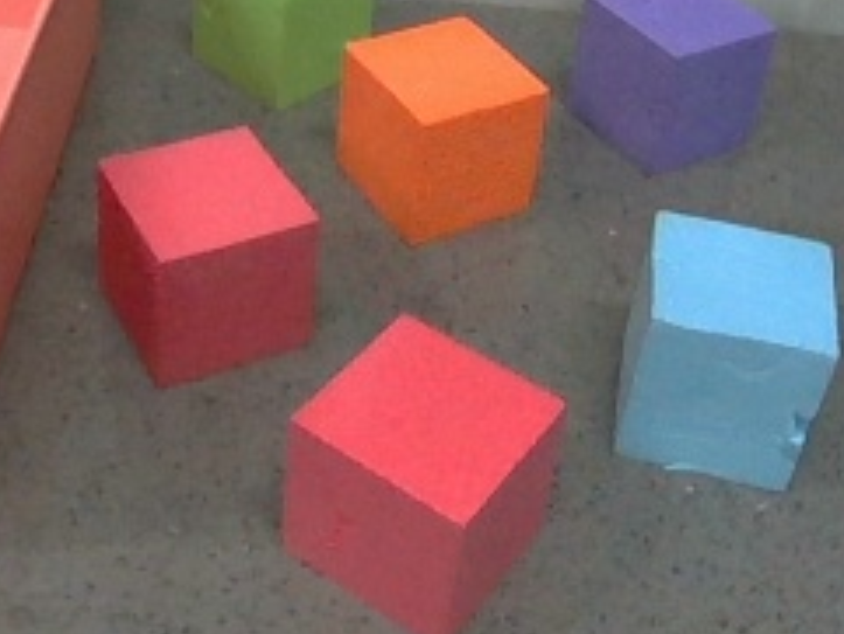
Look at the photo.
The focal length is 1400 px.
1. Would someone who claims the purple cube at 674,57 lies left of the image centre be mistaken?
yes
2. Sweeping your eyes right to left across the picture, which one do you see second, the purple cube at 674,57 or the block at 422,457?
the block
